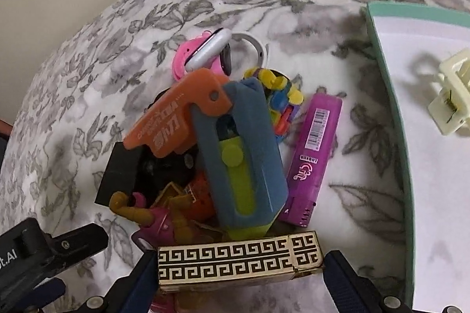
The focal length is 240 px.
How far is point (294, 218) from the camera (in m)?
0.124
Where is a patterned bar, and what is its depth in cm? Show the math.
Location: (273, 258)
Edge pixels: (238, 241), (242, 284)
Apparent size = sqrt((242 - 238)**2 + (284 - 241)**2) = 43 px
Real size ~ 2.0 cm
Distance = focal length * real size / apparent size = 240 * 2.0 / 43 = 11.2 cm
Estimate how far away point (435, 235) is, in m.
0.098
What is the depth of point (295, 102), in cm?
12.9
